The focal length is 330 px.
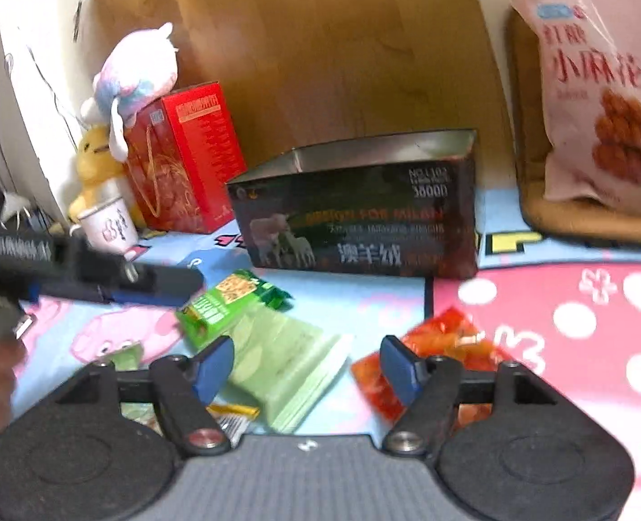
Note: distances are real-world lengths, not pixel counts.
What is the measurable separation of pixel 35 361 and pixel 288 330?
0.308 meters

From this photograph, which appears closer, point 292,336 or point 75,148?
point 292,336

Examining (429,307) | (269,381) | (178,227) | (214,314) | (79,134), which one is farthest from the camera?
(79,134)

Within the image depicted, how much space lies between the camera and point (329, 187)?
8.92 inches

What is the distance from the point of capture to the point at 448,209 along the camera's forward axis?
19.4 cm

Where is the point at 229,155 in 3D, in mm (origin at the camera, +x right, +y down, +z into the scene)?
(-124, -145, 438)

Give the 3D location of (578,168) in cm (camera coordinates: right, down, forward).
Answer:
(24.2, -8.5, 23.6)

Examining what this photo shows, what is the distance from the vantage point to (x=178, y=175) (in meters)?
0.405

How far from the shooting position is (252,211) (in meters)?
0.273

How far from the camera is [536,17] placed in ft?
0.645

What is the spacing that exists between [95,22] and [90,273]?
2.304 feet

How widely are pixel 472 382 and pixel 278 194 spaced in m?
0.201

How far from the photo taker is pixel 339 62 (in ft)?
1.156

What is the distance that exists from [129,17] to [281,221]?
54.0cm

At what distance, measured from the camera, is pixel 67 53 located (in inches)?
20.77

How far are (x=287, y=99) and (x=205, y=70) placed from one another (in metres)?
0.158

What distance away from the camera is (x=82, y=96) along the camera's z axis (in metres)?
0.593

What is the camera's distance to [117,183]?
49.7cm

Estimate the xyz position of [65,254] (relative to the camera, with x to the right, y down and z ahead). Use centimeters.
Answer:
(-9.7, -0.2, 10.2)

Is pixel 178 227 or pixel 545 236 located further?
pixel 178 227

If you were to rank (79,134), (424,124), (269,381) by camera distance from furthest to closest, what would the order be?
(79,134)
(424,124)
(269,381)

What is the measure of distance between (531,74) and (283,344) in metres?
0.351

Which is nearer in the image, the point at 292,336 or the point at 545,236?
the point at 292,336
